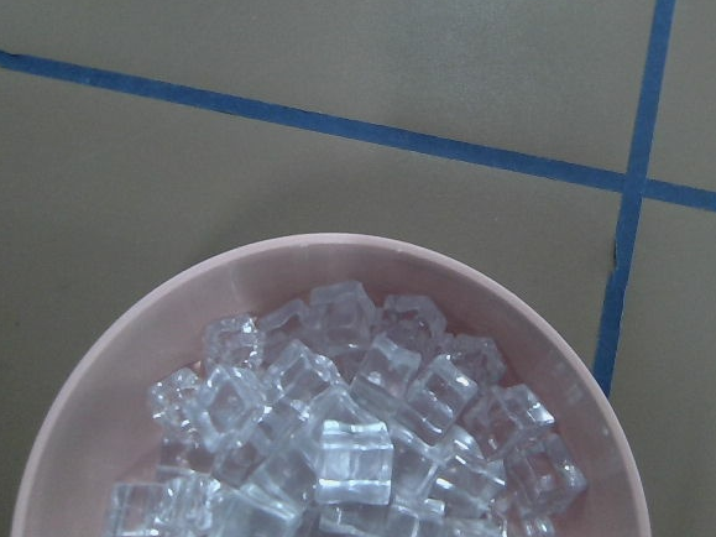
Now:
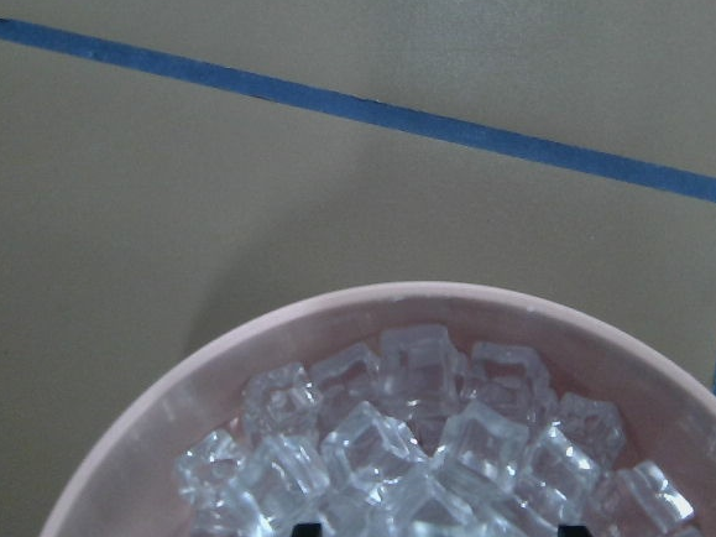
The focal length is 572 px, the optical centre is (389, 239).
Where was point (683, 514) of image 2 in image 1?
[545, 422]
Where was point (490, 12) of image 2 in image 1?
[410, 39]
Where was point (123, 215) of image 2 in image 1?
[113, 210]
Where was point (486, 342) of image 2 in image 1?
[392, 293]
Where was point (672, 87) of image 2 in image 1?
[559, 95]
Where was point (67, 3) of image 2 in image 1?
[69, 40]
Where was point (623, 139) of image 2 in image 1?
[520, 138]
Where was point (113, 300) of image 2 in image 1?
[105, 278]
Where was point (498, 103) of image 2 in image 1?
[418, 112]
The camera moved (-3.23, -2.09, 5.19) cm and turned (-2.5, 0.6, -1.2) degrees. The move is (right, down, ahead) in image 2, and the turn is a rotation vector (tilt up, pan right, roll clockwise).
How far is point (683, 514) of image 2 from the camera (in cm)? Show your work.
In image 1: (545, 422)
Lens distortion: small
Without the rotation = (545, 422) rotated by (2.5, -0.6, 1.2) degrees = (533, 397)
Parallax in x = 533 - 683 = -150 px
Pixels from centre = 533 - 389 = 144 px
Depth = (focal length * move right - pixels from centre * move ahead) / parallax = (572 * (-3.23) - 144 * 5.19) / (-150) = (-1847.56 - 747.36) / (-150) = -2594.92 / (-150) = 17.3 cm
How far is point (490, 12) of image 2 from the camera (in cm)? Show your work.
In image 1: (410, 39)
Lens distortion: small
Without the rotation = (410, 39) rotated by (2.5, -0.6, 1.2) degrees = (409, 11)
Parallax in x = 409 - 490 = -81 px
Pixels from centre = 409 - 389 = 20 px
Depth = (focal length * move right - pixels from centre * move ahead) / parallax = (572 * (-3.23) - 20 * 5.19) / (-81) = (-1847.56 - 103.8) / (-81) = -1951.36 / (-81) = 24.1 cm
